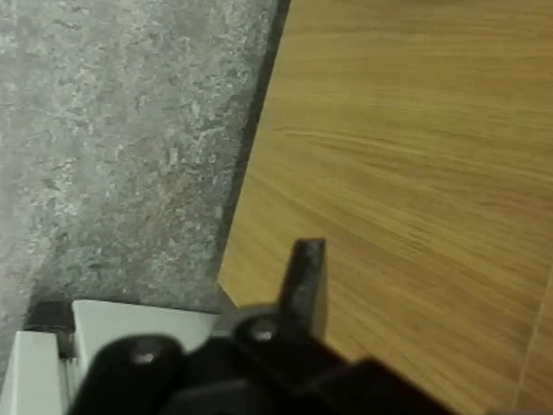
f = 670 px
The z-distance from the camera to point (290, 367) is 107 mm.
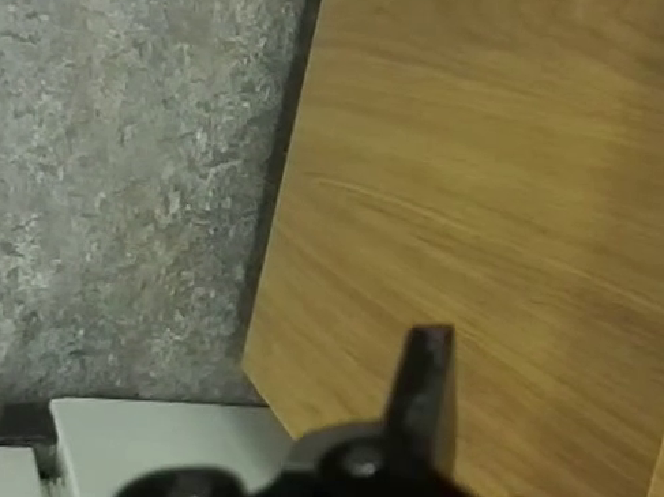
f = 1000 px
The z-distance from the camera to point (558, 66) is 476 mm.
